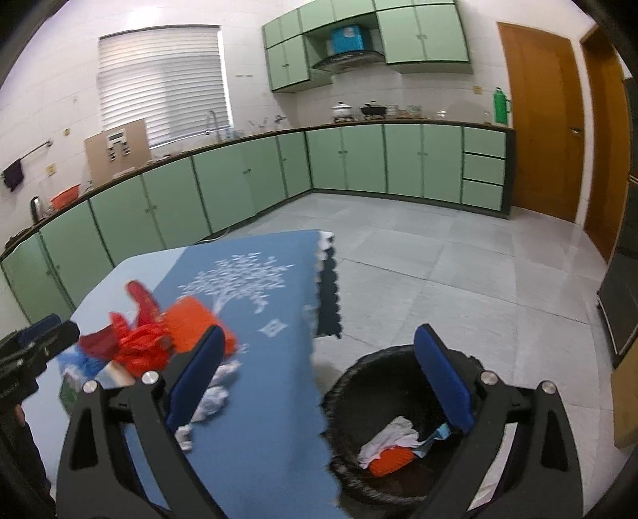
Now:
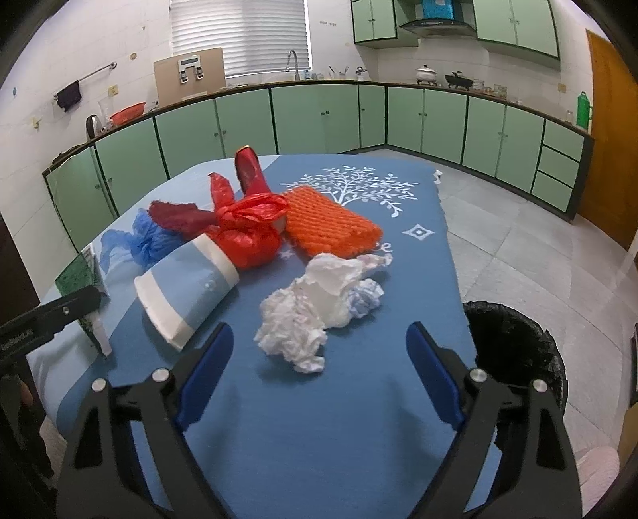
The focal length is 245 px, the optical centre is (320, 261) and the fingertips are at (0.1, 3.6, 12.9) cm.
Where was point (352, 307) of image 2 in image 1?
[203, 408]
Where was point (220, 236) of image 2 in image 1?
[125, 359]
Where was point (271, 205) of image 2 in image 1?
[149, 335]
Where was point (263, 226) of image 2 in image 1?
[150, 350]
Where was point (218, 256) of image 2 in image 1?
[122, 377]
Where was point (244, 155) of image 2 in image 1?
[130, 286]
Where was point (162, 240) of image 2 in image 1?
[95, 361]
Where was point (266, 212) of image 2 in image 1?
[147, 341]
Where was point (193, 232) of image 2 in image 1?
[108, 358]
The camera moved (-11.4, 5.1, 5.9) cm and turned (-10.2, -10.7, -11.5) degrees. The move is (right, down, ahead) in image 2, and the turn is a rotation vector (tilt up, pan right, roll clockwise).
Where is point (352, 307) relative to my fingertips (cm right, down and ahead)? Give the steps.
Same point in image 1: (203, 408)
Lens distortion: too large to triangulate
Depth by eye: about 15.5 cm
Right of the camera = (x - centre x) * depth / focal length = (352 - 320) * 15.5 / 245 = 2.0 cm
Down from the camera = (y - centre y) * depth / focal length = (307 - 261) * 15.5 / 245 = 2.9 cm
From the fingertips = (right, down, depth) - fingertips = (2.0, 2.9, 15.5) - (0.1, 3.6, 12.9) = (1.9, -0.7, 2.6) cm
Is that point where the fingertips would close? no
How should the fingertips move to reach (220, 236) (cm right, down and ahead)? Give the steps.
Same point in image 1: (125, 359)
Lens distortion: too large to triangulate
Depth by eye: about 19.1 cm
Right of the camera: about -8.3 cm
Down from the camera: about -2.1 cm
From the fingertips = (right, down, depth) - fingertips = (-8.3, -2.1, 19.1) - (0.1, 3.6, 12.9) = (-8.4, -5.7, 6.2) cm
Is that point where the fingertips would close? no
